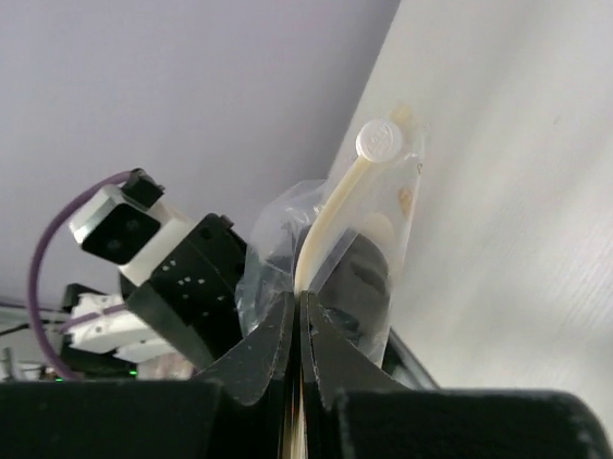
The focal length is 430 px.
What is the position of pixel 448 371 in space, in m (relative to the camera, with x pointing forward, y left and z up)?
(0.426, -0.143, -0.144)

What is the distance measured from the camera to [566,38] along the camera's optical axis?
386 millimetres

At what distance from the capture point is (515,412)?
0.03 meters

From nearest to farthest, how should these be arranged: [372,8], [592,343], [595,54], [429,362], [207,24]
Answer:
[592,343] → [595,54] → [429,362] → [207,24] → [372,8]

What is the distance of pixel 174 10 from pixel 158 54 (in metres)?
0.07

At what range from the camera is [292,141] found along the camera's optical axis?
2.488ft

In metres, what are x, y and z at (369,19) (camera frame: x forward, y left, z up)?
(0.706, -0.104, 0.346)

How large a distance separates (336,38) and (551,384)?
0.59 m

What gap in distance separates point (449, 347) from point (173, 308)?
11.43 inches

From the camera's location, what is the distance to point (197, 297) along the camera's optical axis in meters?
0.27

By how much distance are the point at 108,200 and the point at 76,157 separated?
0.46 meters

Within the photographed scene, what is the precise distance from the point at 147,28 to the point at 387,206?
1.897ft

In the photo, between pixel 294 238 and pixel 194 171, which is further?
pixel 194 171

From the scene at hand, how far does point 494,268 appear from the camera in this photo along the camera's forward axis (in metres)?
0.40

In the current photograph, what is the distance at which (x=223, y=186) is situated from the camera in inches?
29.75

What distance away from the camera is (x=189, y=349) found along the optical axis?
26.2 cm

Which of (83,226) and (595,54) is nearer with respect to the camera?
(83,226)

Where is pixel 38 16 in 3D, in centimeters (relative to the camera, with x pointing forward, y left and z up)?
(57.1, 35.6, 28.3)

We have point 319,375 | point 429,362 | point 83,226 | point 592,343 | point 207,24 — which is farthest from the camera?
point 207,24

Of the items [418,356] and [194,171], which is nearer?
[418,356]

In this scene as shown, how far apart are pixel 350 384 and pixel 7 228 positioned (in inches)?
30.35

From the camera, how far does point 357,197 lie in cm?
16.3

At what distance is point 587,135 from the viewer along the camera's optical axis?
1.148ft
